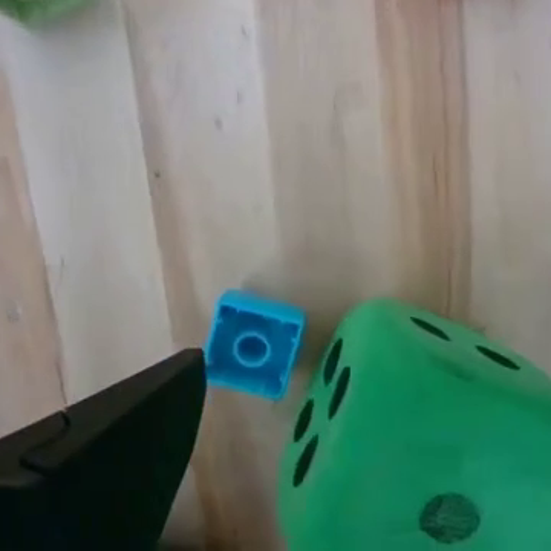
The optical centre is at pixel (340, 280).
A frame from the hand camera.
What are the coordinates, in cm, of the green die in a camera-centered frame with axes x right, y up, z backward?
(2.5, -4.9, -13.4)
